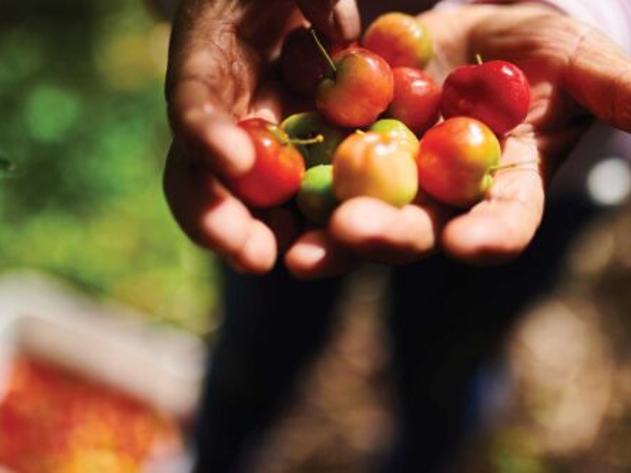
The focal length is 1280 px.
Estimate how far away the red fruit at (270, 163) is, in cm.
32.5
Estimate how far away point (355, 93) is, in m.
0.349
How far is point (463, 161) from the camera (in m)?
0.329
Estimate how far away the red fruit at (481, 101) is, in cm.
34.3
